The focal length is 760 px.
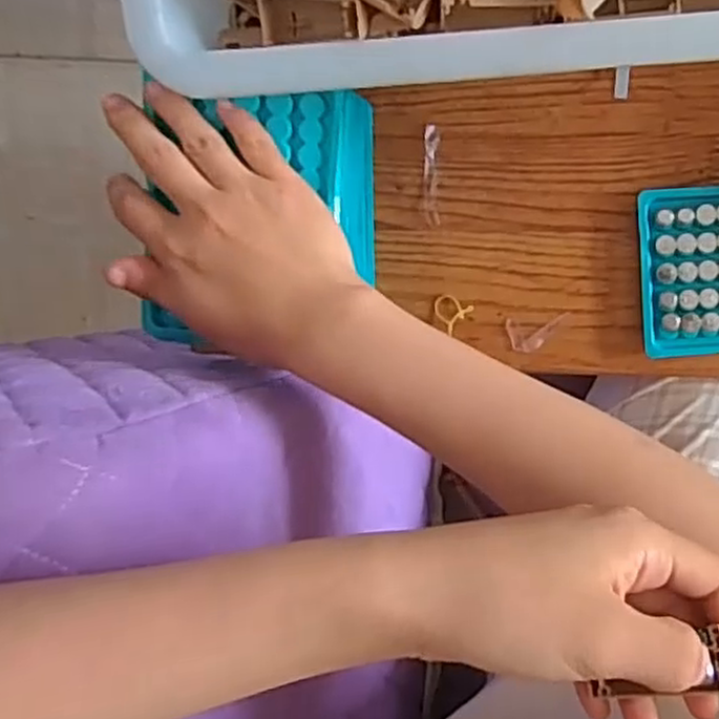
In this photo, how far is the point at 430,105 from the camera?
44.9 centimetres

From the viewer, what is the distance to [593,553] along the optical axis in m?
0.22

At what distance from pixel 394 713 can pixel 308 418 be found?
0.24 m

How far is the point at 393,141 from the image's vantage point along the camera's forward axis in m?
0.46

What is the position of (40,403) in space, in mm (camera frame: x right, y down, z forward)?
(-112, 18, 329)

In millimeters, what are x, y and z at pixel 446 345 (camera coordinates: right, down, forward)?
(42, -5, 329)

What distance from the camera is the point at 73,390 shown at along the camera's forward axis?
35.2 cm

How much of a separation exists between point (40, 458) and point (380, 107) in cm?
27.4

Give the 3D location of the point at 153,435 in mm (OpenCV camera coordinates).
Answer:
(-71, 30, 317)

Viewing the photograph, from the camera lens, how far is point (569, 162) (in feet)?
1.40

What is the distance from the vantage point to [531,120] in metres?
0.43

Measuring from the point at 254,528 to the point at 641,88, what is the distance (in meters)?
0.31

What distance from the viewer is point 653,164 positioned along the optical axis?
0.41 meters

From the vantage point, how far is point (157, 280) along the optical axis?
0.39 metres

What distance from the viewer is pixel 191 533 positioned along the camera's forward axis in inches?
12.51

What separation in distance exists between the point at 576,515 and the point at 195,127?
0.25 meters
